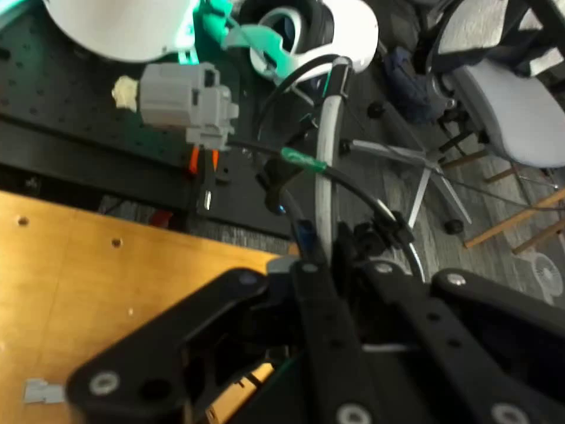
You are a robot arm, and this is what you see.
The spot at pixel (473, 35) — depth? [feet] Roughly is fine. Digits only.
5
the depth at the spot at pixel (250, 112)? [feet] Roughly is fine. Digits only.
2
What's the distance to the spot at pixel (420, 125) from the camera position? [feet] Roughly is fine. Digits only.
7
